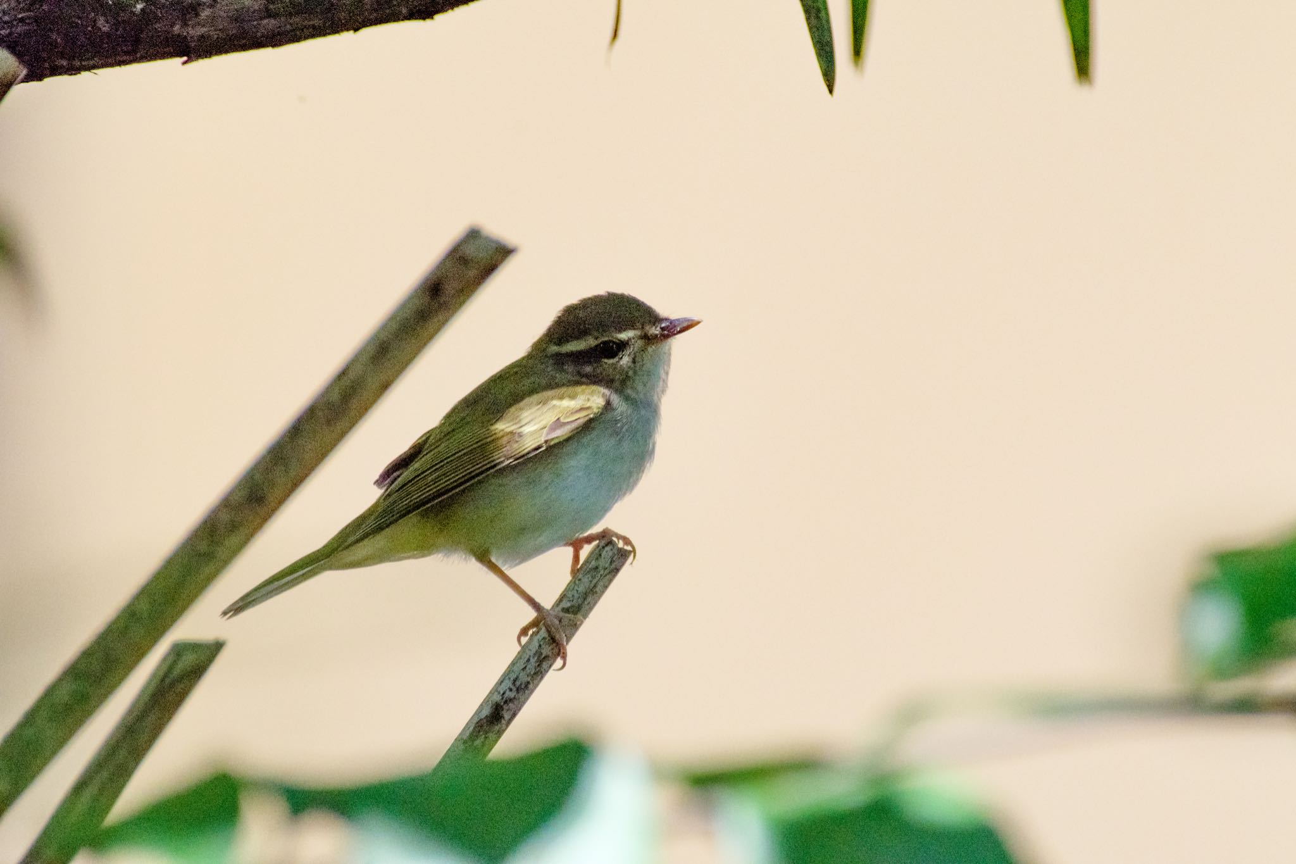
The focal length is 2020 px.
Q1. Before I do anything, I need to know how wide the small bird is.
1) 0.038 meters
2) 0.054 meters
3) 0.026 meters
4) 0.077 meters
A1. 1

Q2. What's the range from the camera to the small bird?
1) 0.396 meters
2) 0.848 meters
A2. 1

